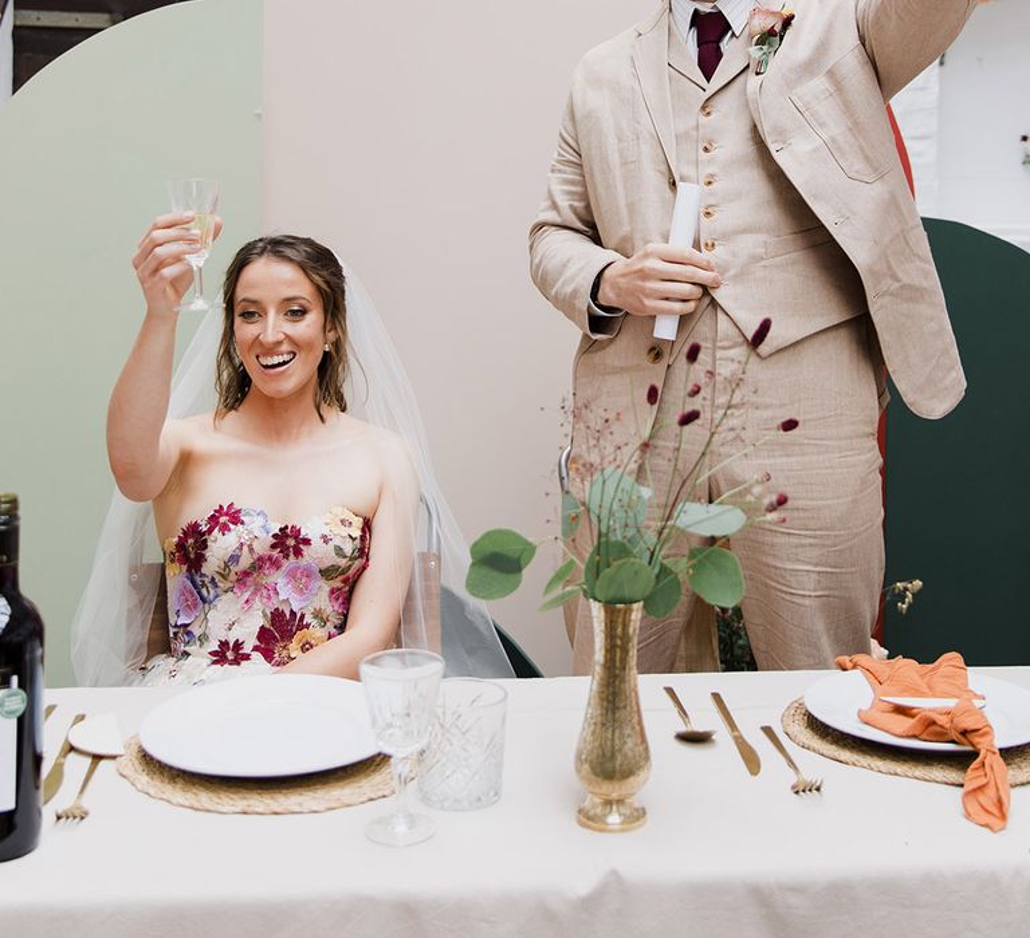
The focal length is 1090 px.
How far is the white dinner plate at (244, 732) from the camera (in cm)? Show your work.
Edge pixels: (137, 732), (374, 732)
Actual span ≈ 24.6 cm
Apparent span = 374 − 137 = 237 px
Distance = focal length × actual span / apparent span = 1090 × 24.6 / 237 = 113.1 cm
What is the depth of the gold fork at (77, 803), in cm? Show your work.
Edge pixels: (101, 756), (60, 822)
Actual span ≈ 6.9 cm
Apparent span = √((101 − 60)² + (822 − 756)²) = 78 px
Distance = focal length × actual span / apparent span = 1090 × 6.9 / 78 = 96.4 cm
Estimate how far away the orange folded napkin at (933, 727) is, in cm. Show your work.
Edge pixels: (839, 658), (1002, 829)
Actual span ≈ 24.0 cm
Apparent span = √((1002 − 839)² + (829 − 658)²) = 236 px
Distance = focal length × actual span / apparent span = 1090 × 24.0 / 236 = 110.8 cm
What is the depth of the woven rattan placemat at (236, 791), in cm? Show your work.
Edge pixels: (116, 768), (392, 788)
Actual span ≈ 25.9 cm
Apparent span = √((392 − 116)² + (788 − 768)²) = 277 px
Distance = focal length × actual span / apparent span = 1090 × 25.9 / 277 = 101.9 cm
